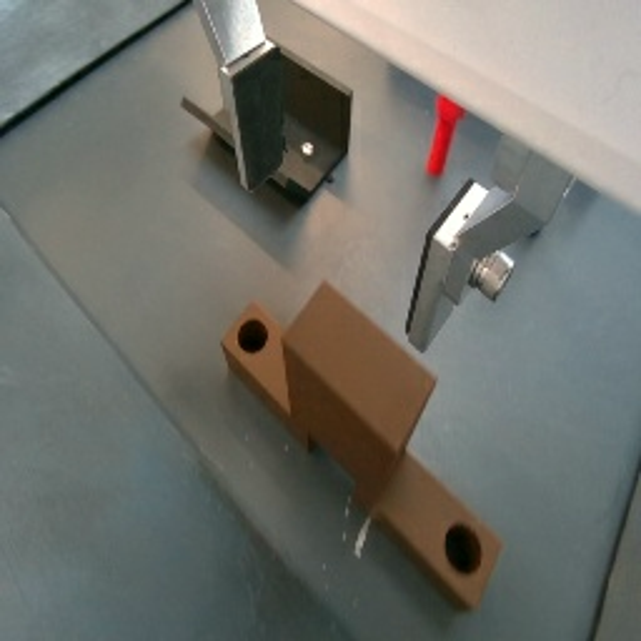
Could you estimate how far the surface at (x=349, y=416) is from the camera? approx. 0.162 m
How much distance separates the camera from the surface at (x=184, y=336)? approx. 0.284 m
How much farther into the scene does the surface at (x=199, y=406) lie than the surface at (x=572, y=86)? approx. 0.202 m
